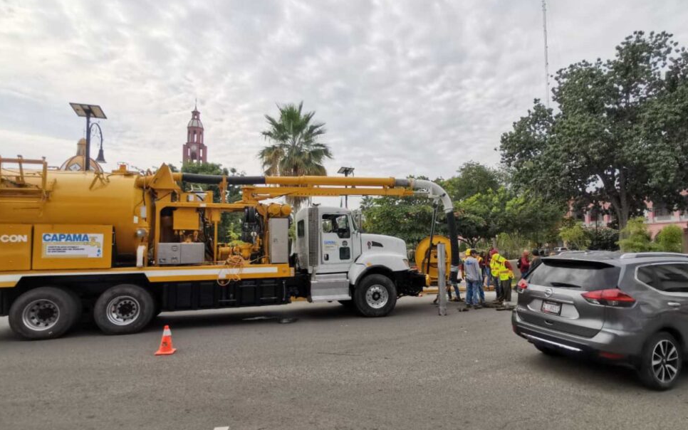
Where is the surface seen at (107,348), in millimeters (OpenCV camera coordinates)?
(-3937, 2229, 7190)

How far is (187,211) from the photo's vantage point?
959cm

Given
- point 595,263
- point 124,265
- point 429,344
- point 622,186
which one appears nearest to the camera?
point 595,263

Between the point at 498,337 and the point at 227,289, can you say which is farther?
the point at 227,289

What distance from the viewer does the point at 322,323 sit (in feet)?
30.3

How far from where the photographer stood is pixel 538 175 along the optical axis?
2727cm

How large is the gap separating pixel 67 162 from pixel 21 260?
9.57 metres

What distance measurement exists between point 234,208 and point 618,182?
2701 cm

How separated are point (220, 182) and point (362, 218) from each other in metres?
3.54

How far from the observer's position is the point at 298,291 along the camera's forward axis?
9982mm

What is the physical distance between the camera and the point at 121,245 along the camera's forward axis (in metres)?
8.95

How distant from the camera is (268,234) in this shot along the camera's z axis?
32.8ft

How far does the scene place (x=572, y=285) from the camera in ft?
16.8

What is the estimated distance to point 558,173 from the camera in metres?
26.2

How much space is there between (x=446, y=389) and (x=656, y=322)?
2.47m

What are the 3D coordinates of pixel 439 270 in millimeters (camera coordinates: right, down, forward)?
(2340, 1367, 10269)

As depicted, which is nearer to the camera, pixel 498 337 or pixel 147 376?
pixel 147 376

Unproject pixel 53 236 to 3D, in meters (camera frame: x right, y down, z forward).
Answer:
(-5.48, 0.42, 8.26)

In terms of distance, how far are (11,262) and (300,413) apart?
22.8ft

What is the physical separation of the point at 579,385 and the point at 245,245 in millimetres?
7377

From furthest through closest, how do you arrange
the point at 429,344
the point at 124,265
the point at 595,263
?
1. the point at 124,265
2. the point at 429,344
3. the point at 595,263

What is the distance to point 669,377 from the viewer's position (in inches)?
186
